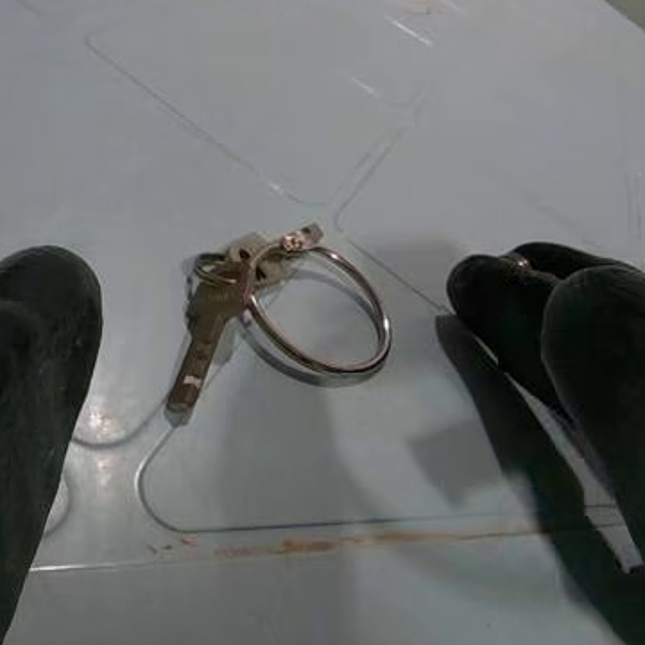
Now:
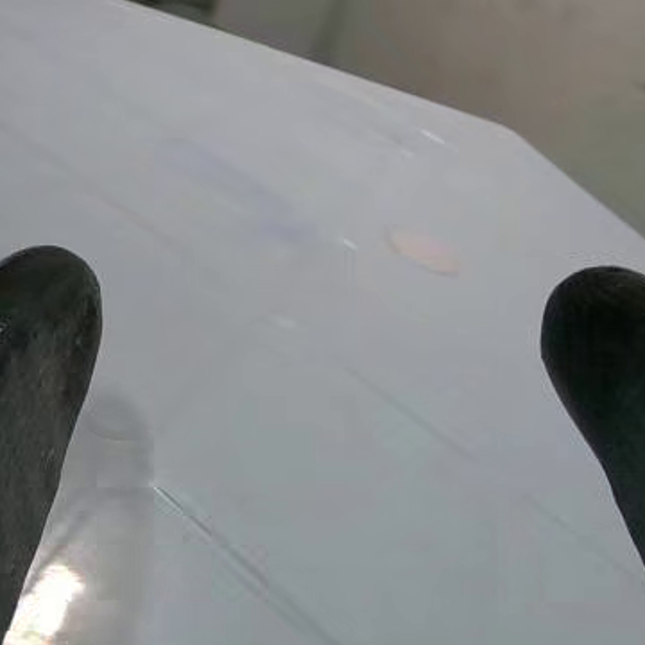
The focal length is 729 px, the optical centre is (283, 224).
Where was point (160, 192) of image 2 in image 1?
out of view
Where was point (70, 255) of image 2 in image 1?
on the gripper
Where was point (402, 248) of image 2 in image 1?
out of view
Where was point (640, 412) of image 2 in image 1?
on the gripper
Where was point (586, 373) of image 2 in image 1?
on the gripper
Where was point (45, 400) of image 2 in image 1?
on the gripper
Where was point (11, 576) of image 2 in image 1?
on the gripper
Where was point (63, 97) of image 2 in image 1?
out of view
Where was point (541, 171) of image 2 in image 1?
out of view
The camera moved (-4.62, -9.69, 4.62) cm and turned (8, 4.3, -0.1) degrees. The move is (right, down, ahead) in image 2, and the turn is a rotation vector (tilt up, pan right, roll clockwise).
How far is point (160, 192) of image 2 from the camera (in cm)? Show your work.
In image 1: out of view, so can't triangulate
Depth by eye: about 37.3 cm
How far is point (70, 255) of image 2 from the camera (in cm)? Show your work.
In image 1: it moves with the camera, so can't triangulate
Depth by eye: about 9.8 cm
